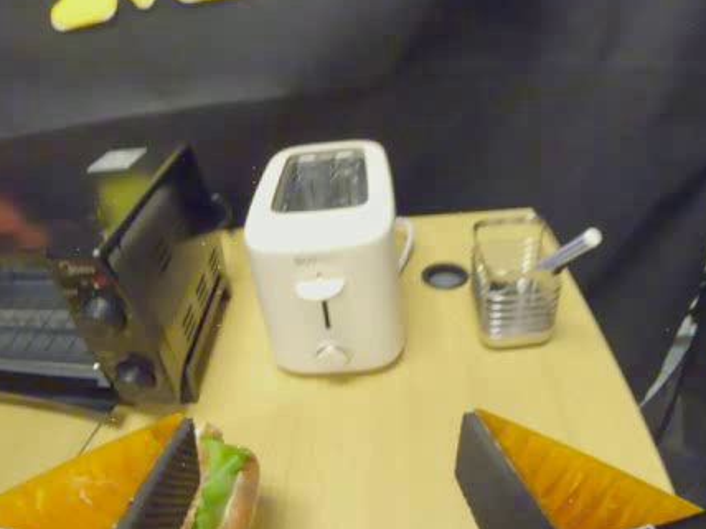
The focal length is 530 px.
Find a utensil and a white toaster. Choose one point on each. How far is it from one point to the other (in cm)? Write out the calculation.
Utensil: pixel (522, 280), depth ~ 47.6 cm
White toaster: pixel (329, 256), depth ~ 42.6 cm
Difference across the image ~ 19.1 cm
Depth difference = 47.6 - 42.6 = 5.0 cm
Total distance = sqrt(difference across the image**2 + depth difference**2) = sqrt(19.1**2 + 5.0**2) = 19.7 cm
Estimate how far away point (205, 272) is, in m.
0.545
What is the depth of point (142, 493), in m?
0.096
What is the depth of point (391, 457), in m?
0.381
